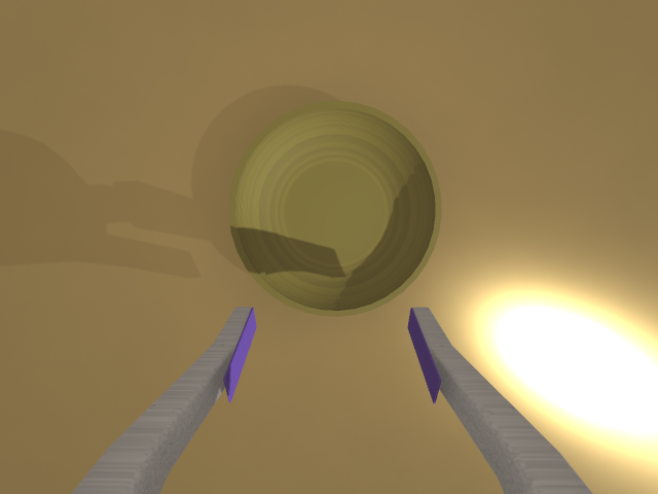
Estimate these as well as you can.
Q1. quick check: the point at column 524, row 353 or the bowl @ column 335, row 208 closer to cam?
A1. bowl @ column 335, row 208

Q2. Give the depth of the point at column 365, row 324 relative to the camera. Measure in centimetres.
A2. 15.4

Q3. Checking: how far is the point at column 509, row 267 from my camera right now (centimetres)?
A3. 15.5

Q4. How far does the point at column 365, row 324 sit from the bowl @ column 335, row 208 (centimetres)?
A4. 6.6

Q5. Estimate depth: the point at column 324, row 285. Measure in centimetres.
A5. 14.1

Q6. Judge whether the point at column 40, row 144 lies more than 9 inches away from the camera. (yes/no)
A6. no

